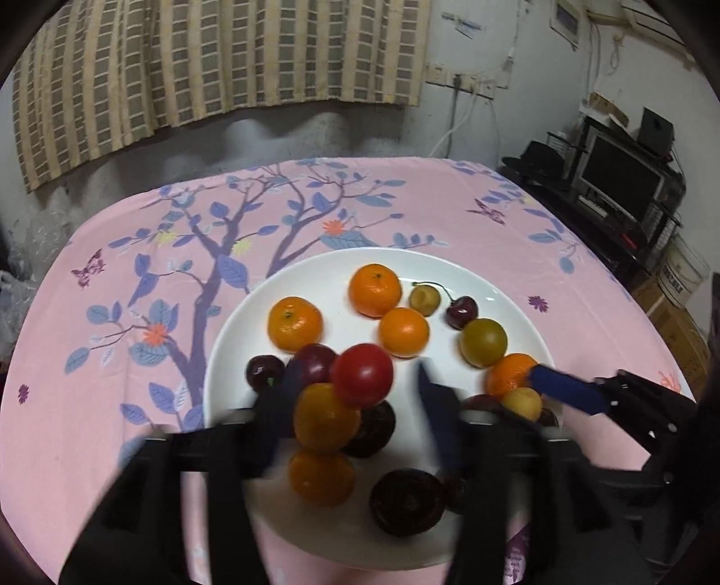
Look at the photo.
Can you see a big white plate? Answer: Yes
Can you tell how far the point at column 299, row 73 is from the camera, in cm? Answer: Around 57.9 centimetres
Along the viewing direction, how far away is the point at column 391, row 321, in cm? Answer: Around 19.7 centimetres
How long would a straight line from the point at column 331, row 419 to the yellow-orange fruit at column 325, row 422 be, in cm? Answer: Around 0.4 centimetres
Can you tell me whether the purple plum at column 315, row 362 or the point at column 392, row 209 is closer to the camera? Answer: The purple plum at column 315, row 362
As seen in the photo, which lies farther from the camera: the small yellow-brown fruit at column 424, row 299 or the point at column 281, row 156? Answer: The point at column 281, row 156
